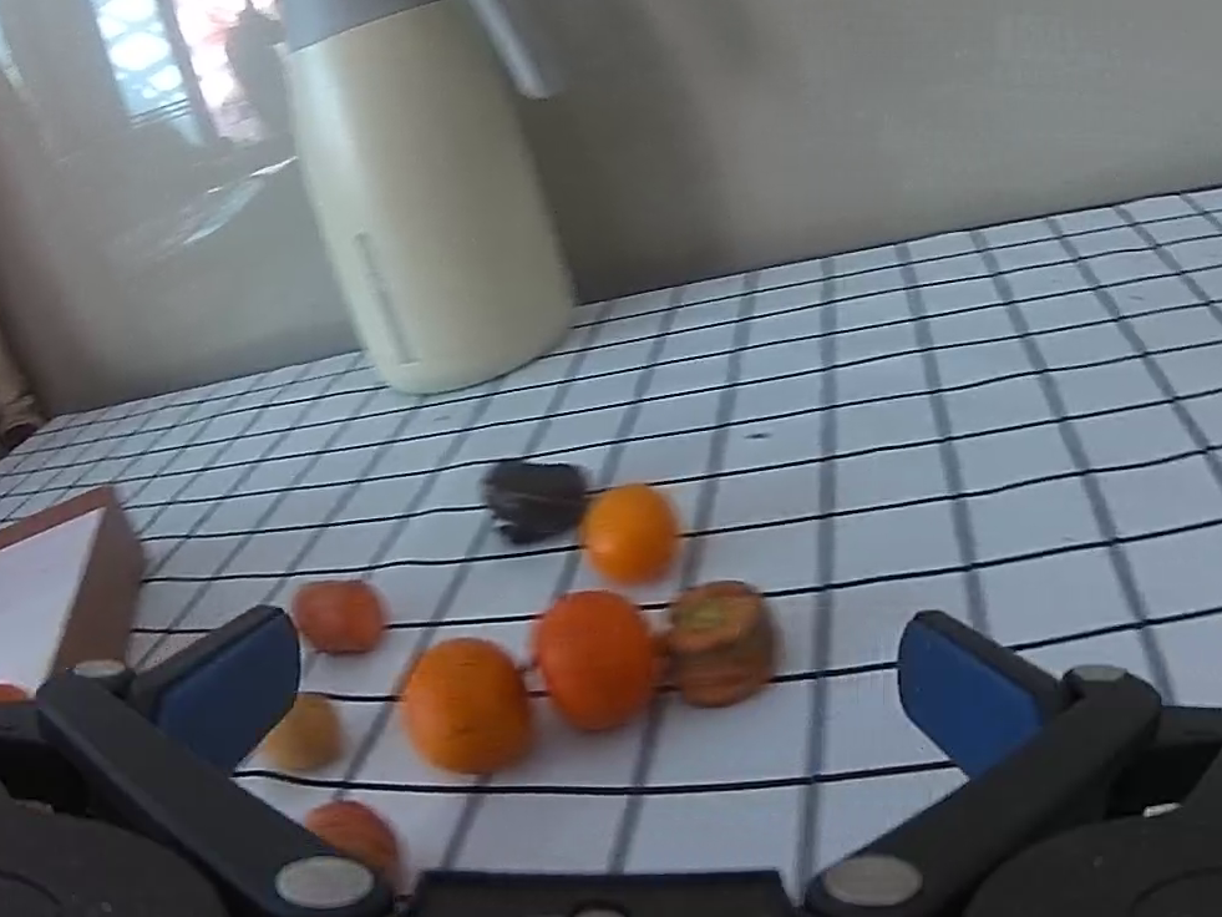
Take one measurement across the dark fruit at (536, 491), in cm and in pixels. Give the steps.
Actual span ≈ 3.3 cm
Edges: (536, 461), (536, 545)
Span in the image = 545 - 461 = 84 px
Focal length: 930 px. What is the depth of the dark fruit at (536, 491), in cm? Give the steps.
Distance = focal length × actual span / span in the image = 930 × 3.3 / 84 = 36.5 cm
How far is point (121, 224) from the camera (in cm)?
71.8
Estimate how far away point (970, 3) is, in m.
0.501
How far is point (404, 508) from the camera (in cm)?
42.5
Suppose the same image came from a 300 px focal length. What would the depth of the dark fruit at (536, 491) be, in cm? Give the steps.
Distance = focal length × actual span / span in the image = 300 × 3.3 / 84 = 11.8 cm
